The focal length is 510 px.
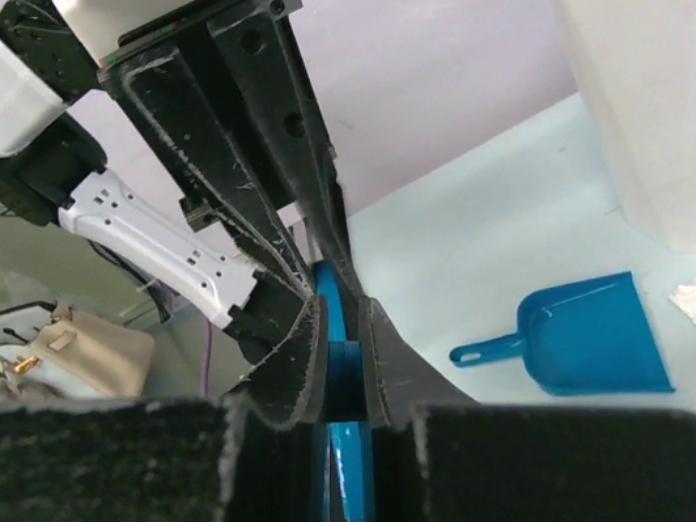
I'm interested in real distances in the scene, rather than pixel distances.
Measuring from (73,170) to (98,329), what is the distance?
0.973 feet

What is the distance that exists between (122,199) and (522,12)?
0.594 m

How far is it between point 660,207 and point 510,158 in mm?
282

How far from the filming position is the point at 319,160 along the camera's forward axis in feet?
0.669

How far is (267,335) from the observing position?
52.8cm

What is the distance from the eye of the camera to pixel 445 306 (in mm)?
600

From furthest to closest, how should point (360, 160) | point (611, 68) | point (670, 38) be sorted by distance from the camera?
1. point (360, 160)
2. point (611, 68)
3. point (670, 38)

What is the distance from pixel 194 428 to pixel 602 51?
41.9cm

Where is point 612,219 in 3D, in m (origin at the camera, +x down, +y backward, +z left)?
(-0.047, -0.565, -0.296)

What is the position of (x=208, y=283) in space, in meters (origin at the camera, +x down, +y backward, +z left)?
(0.022, -0.504, 0.137)

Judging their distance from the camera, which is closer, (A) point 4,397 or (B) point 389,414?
(B) point 389,414

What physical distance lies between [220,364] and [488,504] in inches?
29.10

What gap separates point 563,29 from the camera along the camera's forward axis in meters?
0.395

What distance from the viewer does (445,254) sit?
65.8 cm

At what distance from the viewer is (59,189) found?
1.455 feet

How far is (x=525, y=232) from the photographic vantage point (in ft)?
2.024

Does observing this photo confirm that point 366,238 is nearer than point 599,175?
No

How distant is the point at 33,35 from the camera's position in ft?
0.996

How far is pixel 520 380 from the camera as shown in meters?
0.493

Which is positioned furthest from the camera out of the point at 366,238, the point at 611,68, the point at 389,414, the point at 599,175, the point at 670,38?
the point at 366,238

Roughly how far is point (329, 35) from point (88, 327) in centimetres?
50.3

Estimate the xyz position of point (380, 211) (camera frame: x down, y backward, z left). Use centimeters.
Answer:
(-7.7, -79.2, -5.0)
